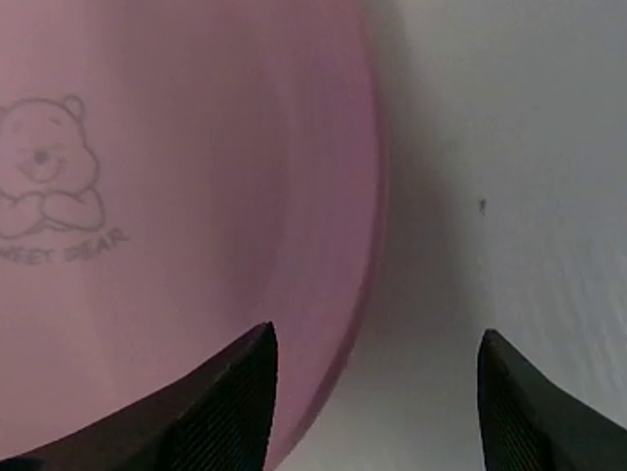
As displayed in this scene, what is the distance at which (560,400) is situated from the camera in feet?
0.322

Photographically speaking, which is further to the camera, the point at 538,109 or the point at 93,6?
the point at 93,6

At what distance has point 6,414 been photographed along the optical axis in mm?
205

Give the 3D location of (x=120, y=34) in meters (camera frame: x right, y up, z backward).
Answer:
(-0.048, 0.050, -0.182)

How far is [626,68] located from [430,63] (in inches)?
1.74

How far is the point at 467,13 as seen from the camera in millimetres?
158

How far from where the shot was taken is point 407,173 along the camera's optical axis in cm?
16.5

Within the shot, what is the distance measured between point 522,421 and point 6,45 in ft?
0.540

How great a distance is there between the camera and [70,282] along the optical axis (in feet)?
0.637

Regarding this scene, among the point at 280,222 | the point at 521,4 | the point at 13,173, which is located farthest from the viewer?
the point at 13,173

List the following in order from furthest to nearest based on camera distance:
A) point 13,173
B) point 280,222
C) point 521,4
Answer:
point 13,173 > point 280,222 > point 521,4

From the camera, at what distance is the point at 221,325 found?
0.183m

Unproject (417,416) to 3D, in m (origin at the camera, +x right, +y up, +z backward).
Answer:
(0.026, -0.045, -0.170)

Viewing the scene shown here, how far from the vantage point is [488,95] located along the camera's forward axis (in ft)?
0.519

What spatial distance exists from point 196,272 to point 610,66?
11.2cm

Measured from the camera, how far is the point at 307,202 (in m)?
0.172

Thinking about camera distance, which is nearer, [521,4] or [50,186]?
[521,4]

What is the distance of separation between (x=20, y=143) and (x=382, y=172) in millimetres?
97

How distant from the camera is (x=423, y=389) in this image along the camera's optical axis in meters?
0.169

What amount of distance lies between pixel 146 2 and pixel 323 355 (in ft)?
0.319

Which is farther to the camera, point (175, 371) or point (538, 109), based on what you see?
point (175, 371)

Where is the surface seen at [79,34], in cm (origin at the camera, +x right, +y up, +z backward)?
(-5.8, 5.0, -18.6)

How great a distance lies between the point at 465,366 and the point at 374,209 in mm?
44
